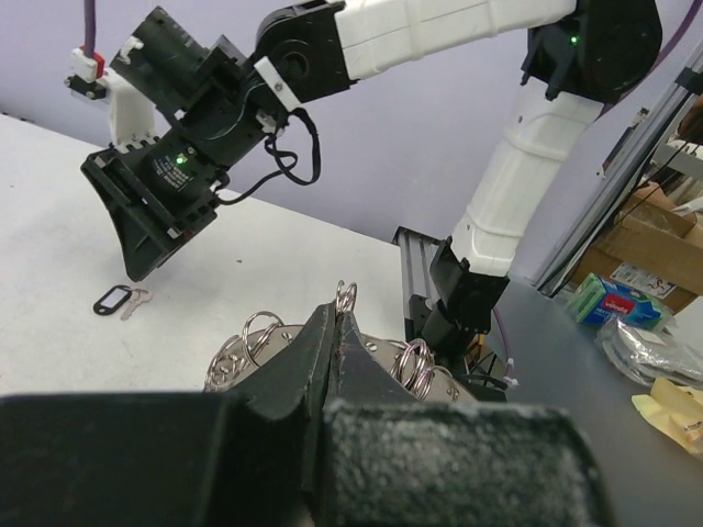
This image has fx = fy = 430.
The picture puts the point at (200, 258) at a depth of 55.9 centimetres.
A straight line from the point at (73, 381) to the point at (71, 44) would be 58.1 centimetres long.
Ranking the point at (447, 193) and the point at (603, 24) by depth, the farther comes out as the point at (447, 193).
Measured from the camera, the closer of the point at (343, 186) and the point at (383, 55) is the point at (383, 55).
